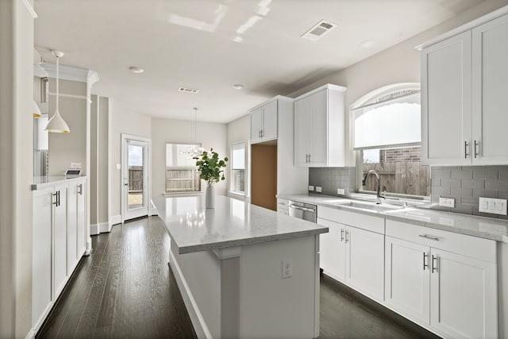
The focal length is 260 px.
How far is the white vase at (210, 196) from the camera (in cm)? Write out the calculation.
Edges: (210, 184), (210, 208)
True size: about 23.3 cm
Apparent size = 208 - 184 = 24 px
Depth = focal length * true size / apparent size = 260 * 23.3 / 24 = 252.4 cm
